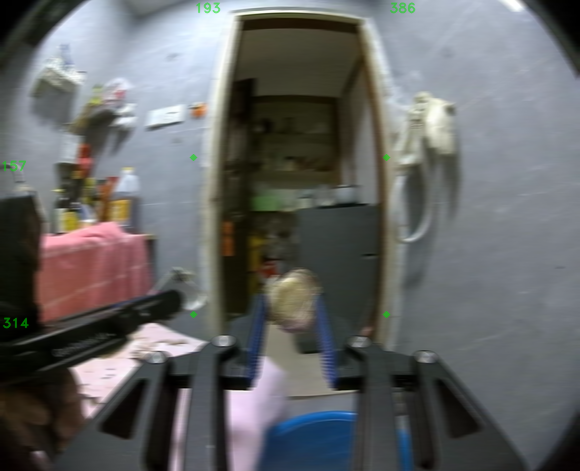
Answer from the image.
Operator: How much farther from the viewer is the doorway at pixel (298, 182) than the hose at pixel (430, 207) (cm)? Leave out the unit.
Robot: 141.4
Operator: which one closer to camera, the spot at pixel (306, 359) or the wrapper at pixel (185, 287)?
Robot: wrapper at pixel (185, 287)
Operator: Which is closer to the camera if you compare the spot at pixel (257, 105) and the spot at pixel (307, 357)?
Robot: spot at pixel (307, 357)
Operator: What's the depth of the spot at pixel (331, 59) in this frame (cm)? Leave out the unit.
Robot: 131.7
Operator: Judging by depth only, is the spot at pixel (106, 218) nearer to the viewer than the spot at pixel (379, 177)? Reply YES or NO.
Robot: YES
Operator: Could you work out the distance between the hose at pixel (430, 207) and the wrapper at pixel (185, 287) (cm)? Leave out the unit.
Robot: 77.1
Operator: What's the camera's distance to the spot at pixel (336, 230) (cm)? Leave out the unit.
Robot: 114.7
